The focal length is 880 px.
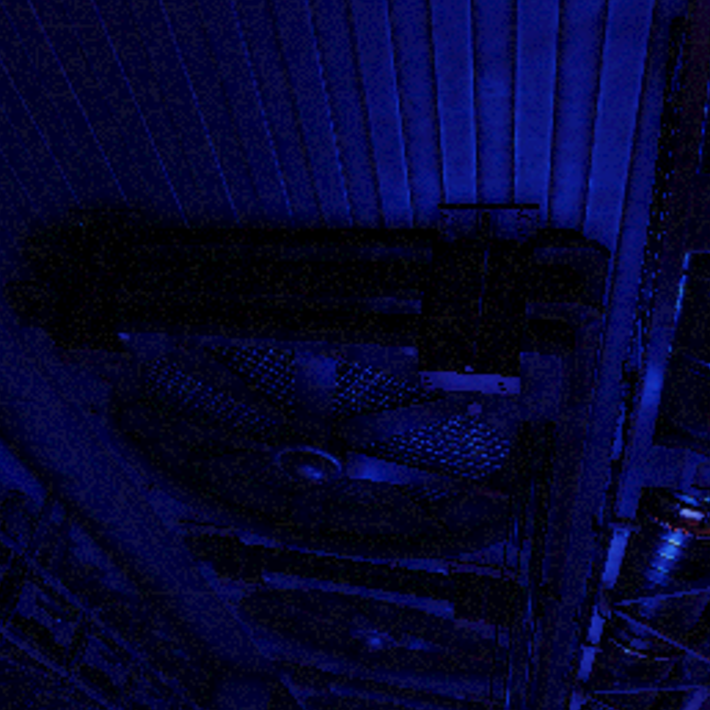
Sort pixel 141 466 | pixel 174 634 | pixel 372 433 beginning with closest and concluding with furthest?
1. pixel 372 433
2. pixel 141 466
3. pixel 174 634

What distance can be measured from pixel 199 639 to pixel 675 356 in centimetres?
1885

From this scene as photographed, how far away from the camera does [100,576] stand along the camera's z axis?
17377 mm

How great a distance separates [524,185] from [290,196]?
74.6 inches

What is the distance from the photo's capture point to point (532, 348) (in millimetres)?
7175

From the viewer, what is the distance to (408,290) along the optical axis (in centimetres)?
739

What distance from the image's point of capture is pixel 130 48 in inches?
269

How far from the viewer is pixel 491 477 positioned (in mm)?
10269

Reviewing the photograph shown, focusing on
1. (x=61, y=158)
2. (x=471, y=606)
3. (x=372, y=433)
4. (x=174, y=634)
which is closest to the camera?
(x=61, y=158)

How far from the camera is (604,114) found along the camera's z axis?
683 cm

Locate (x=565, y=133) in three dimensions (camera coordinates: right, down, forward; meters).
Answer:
(1.40, -1.53, 7.01)

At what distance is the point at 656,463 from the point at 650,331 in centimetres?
88

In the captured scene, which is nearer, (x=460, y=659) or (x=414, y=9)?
(x=414, y=9)

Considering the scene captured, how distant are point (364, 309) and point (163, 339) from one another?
1837 millimetres

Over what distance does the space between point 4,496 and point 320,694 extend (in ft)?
26.9

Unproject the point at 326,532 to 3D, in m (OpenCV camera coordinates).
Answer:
(-0.45, 2.38, 11.64)

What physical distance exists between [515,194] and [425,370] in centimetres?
153

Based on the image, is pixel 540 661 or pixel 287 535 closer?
pixel 287 535

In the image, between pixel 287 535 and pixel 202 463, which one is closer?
pixel 202 463

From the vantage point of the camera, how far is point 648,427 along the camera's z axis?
5371 millimetres

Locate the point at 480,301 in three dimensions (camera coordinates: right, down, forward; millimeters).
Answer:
(912, -382, 7552)

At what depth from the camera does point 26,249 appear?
8.48 m

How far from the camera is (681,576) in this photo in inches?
263
